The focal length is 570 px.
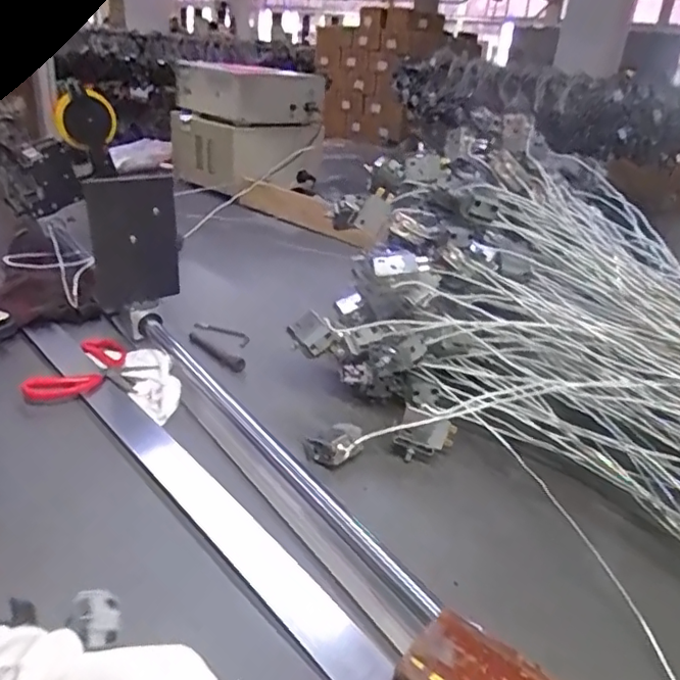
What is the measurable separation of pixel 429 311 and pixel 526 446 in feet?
0.541

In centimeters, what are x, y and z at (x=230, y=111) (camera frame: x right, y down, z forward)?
(-25.0, -51.9, 130.7)

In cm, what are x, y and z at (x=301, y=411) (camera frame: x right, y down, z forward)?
(-4.1, 7.7, 61.8)

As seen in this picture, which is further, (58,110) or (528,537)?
(58,110)

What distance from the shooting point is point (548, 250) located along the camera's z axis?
646 millimetres

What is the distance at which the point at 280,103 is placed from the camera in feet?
4.531

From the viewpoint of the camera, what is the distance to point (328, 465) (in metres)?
0.533

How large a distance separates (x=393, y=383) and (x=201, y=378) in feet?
0.685

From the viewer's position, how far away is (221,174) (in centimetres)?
138.2

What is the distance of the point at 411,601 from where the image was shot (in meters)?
0.381

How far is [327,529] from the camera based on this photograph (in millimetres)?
453

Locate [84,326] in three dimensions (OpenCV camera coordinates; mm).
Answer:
(-326, -18, 733)

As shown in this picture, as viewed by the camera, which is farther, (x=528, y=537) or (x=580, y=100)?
(x=580, y=100)

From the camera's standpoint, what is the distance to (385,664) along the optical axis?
0.369 meters

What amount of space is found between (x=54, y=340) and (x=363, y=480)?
16.85 inches

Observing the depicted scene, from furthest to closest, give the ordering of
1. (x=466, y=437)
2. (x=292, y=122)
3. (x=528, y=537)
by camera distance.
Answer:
(x=292, y=122)
(x=466, y=437)
(x=528, y=537)

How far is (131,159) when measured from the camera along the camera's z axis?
1.562 meters

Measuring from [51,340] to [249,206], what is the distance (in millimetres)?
714

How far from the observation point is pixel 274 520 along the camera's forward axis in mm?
472

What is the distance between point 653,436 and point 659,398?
34 millimetres

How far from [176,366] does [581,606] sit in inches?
17.47

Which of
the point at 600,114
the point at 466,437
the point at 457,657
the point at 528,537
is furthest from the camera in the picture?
the point at 600,114

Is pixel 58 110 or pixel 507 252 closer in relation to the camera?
pixel 507 252
